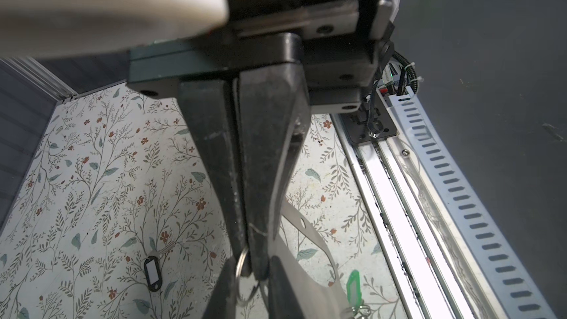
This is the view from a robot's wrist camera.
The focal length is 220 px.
Using column numbers that increase to the right, is the column of the black-framed key tag at 152,268 the smaller number compared with the tiny light green-tag key at 353,285?
(A) no
(B) yes
(B)
For the tiny light green-tag key at 353,285 to have a larger x coordinate than the black-framed key tag at 152,268, which way must the x-axis increase across the image: left or right?
(A) right
(B) left
(A)
